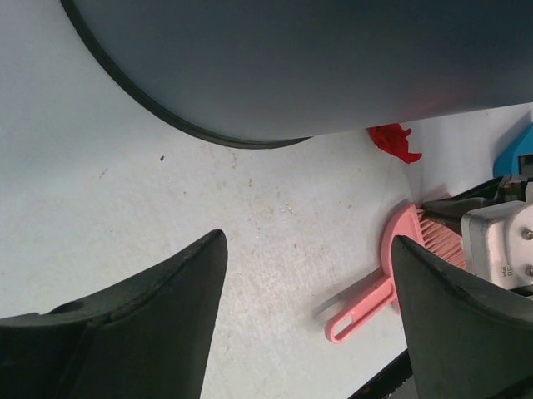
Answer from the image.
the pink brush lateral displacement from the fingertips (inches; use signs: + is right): 5
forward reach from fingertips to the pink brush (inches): 5
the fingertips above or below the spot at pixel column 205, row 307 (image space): above
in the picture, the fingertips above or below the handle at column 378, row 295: above
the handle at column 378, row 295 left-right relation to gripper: right
